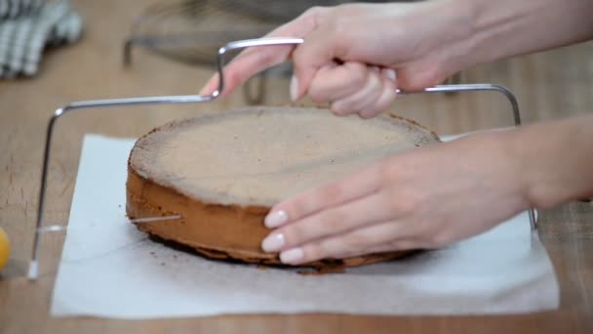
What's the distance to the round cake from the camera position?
91.9 cm
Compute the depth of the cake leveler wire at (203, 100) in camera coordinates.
87.6 cm
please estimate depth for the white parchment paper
88.1 cm
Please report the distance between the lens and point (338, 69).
90.7 cm
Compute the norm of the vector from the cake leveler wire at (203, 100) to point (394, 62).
14.9 cm
